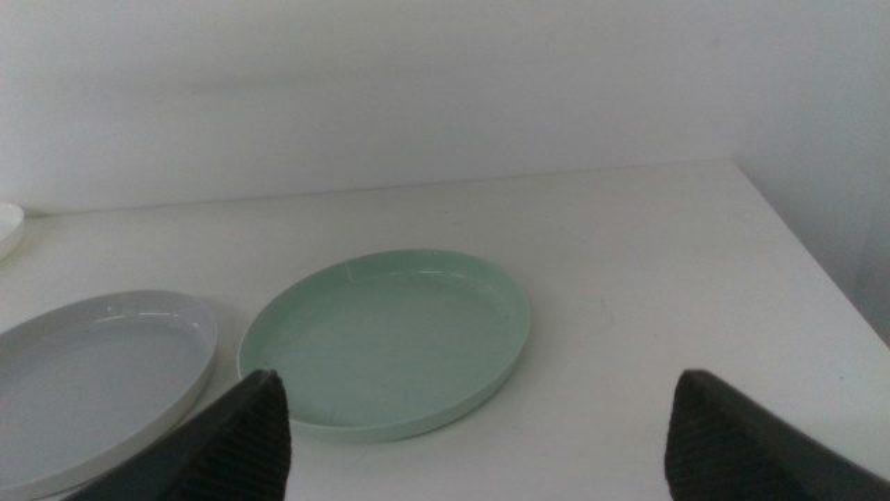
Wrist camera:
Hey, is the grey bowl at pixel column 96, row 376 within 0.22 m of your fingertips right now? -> No.
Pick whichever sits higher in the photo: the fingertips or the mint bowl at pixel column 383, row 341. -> The mint bowl at pixel column 383, row 341.
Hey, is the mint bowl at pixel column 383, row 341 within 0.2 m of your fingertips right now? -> No.
